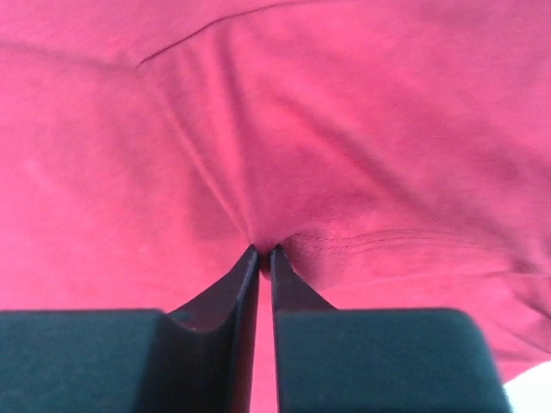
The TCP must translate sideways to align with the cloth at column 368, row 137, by 5 cm to the right.
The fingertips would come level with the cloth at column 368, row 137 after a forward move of 4 cm.
